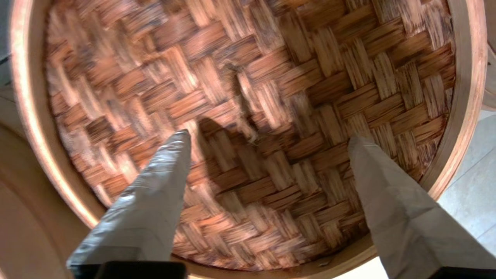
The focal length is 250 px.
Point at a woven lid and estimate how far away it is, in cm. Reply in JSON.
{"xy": [281, 76], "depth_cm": 13.7}
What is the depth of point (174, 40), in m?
0.136
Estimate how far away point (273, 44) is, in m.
0.133
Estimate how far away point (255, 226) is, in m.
0.169
